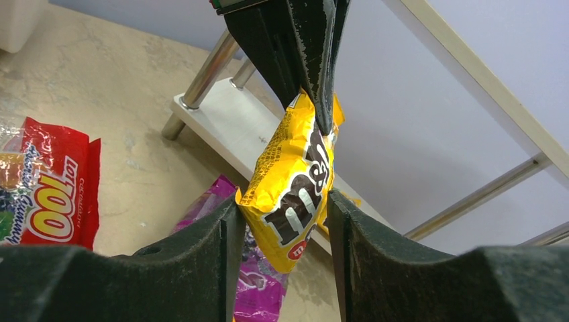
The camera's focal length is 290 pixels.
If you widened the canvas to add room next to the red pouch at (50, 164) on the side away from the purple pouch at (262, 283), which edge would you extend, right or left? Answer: Left.
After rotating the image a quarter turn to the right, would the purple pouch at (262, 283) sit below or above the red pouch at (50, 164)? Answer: Below.
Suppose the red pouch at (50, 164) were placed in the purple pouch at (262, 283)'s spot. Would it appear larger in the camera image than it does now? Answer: No.
